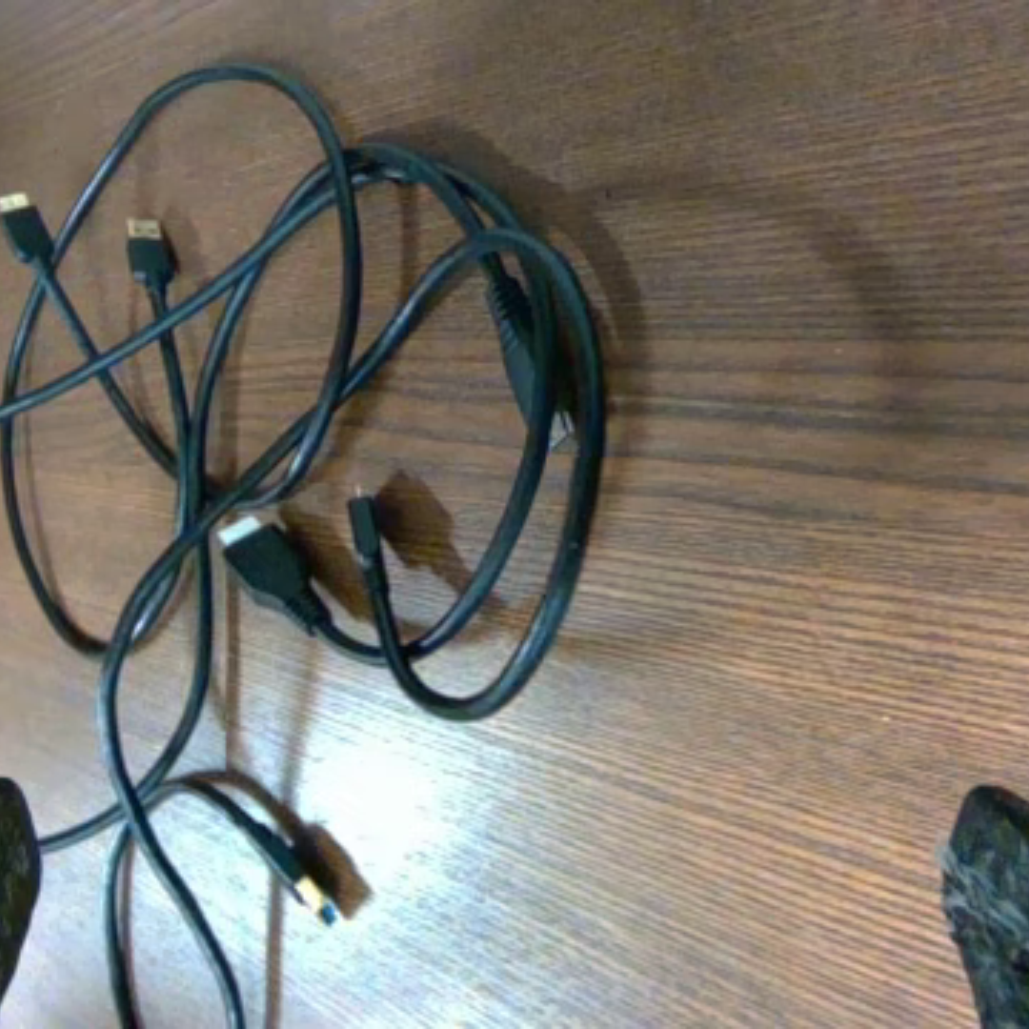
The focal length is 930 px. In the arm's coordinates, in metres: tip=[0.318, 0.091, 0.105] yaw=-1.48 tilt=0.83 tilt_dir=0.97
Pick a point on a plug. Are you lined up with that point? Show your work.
Plug: at (261, 555)
Where the gripper would land if lowered vertically: (872, 715)
Offset right in the image ≈ -0.188 m
Offset up in the image ≈ 0.032 m
Image right, in the arm's axes = (cos(yaw), sin(yaw)) = (cos(-1.48), sin(-1.48)) = (0.091, -0.996)
Image up, in the arm's axes = (-sin(yaw), cos(yaw)) = (0.996, 0.091)
Move = offset right · image right + offset up · image up = -0.188 · (0.091, -0.996) + 0.032 · (0.996, 0.091) = (0.015, 0.190) m
New position = tip + move = (0.318, 0.091) + (0.015, 0.190) = (0.333, 0.281) m
Length of the move = √(0.015² + 0.190²) = 0.191 m
Lined up (within 0.02 m)? 0.191 ≥ 0.02, so no
